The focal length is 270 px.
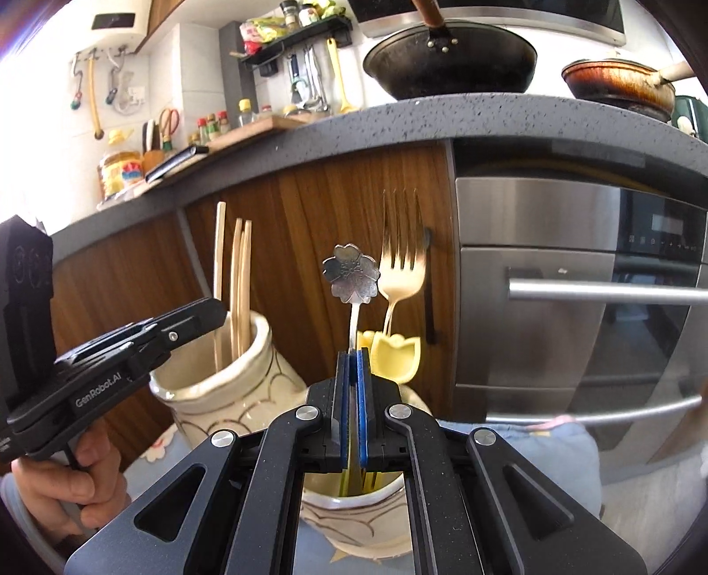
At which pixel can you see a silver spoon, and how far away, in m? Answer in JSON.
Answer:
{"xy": [352, 276], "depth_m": 0.130}

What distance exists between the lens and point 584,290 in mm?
202

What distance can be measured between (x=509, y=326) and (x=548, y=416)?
0.20 m

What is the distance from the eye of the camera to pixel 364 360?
0.358 ft

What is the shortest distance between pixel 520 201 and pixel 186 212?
53.4 cm

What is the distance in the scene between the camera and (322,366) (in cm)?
46.8

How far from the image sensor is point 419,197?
0.28 metres

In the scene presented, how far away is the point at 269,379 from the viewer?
0.14 meters

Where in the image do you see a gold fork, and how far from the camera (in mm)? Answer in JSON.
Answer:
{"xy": [402, 252], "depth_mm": 147}

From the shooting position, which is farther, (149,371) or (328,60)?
(328,60)

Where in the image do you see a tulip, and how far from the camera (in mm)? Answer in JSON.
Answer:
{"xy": [394, 356], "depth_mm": 131}

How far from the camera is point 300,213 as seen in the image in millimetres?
342

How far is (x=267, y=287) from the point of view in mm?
430

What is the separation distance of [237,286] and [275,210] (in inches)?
9.01

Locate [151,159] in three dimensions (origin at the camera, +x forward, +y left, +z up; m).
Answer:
(0.625, 0.659, 0.431)

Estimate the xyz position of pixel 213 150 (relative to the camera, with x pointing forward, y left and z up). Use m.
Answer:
(0.270, 0.174, 0.175)

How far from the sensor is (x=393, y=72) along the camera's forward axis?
14.31 inches

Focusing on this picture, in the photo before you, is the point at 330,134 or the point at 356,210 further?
the point at 356,210

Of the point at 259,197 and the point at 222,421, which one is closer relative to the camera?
the point at 222,421

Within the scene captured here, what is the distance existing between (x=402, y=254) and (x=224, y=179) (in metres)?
0.31
